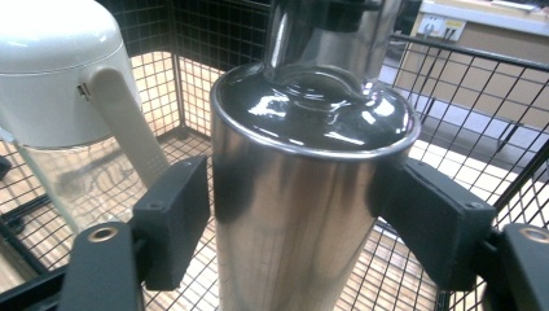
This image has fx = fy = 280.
* **which nearer the spot at [501, 93] vs the white-lidded jar at [58, 83]:** white-lidded jar at [58, 83]
* **which nearer the spot at [513, 13] vs the spot at [60, 198]:** spot at [60, 198]
* **which nearer the spot at [491, 82] vs the spot at [23, 185]:** spot at [23, 185]
* **which nearer the spot at [399, 246] vs the spot at [21, 86]:** spot at [21, 86]
* **distance between the spot at [491, 82] and the white-lidded jar at [58, 83] (cm):** 153.2
